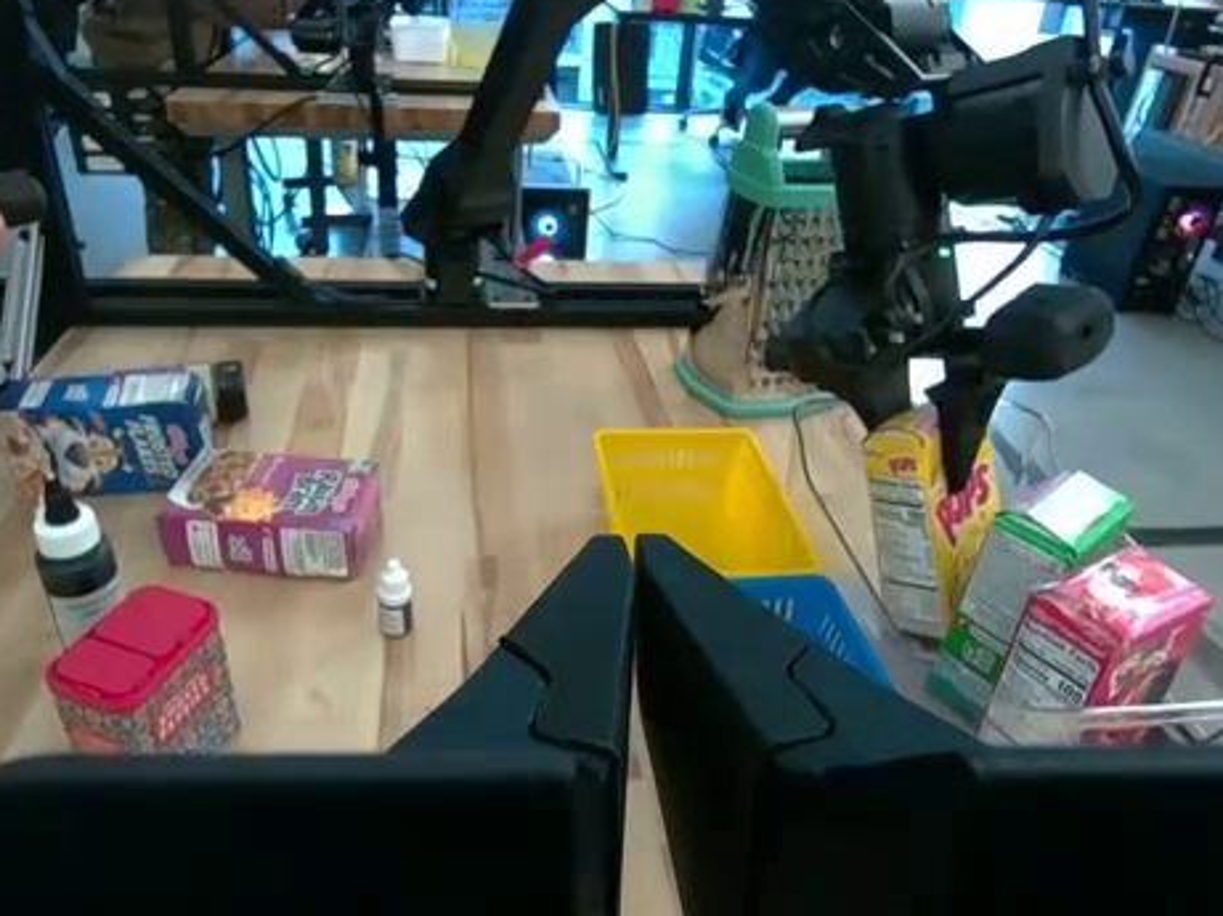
Considering the location of the blue box at pixel x=112, y=426, what displacement along the camera's left/right, up/down and forward/back would the pink carton at pixel x=271, y=513 need to reach it? left by 11.9 centimetres, up by 5.3 centimetres, forward by 4.2 centimetres
Hey, quick question: would the blue box at pixel x=112, y=426 be narrow enough for the gripper if the fingers open to 10 centimetres? True or false? true
Measured against the blue box at pixel x=112, y=426, does the red carton at pixel x=1110, y=627 sit left or right in the frame? right
